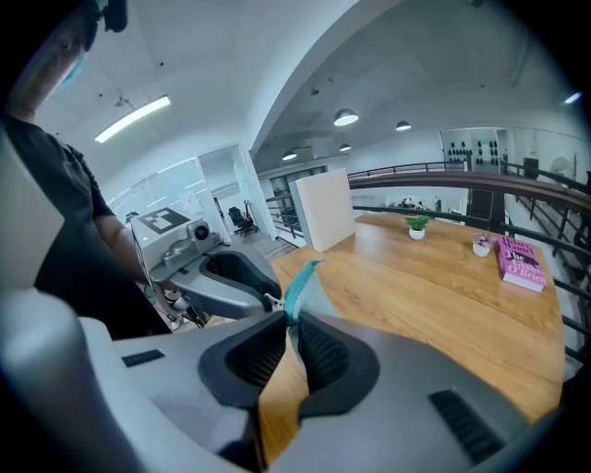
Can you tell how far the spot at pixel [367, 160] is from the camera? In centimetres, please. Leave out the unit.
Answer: 505.4
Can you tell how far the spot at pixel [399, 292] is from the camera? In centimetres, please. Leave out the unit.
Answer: 30.1
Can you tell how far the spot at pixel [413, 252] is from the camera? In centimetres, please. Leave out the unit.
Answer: 40.5
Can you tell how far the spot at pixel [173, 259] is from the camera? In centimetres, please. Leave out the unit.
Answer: 12.0
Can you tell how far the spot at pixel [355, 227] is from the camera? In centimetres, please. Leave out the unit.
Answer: 67.2
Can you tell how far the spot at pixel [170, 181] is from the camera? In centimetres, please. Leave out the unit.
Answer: 200.0
